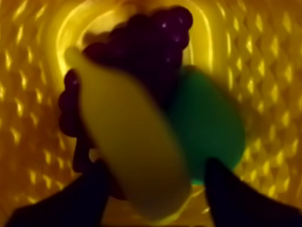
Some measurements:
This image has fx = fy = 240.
Input: Next, the distance between the pear at (213, 121) and the grapes at (143, 48).
Output: About 62 millimetres.
Input: Next, the distance between the surface at (132, 43) and the surface at (11, 22).
Output: About 71 millimetres.
Input: Next, the distance between the surface at (150, 46) and the surface at (277, 52).
Output: About 77 millimetres.
Input: Next, the distance between the surface at (186, 82) and the surface at (125, 62).
Output: About 46 millimetres.
Input: Of the pear at (213, 121) and the surface at (11, 22), which lies nearer to the camera?
Output: The surface at (11, 22).
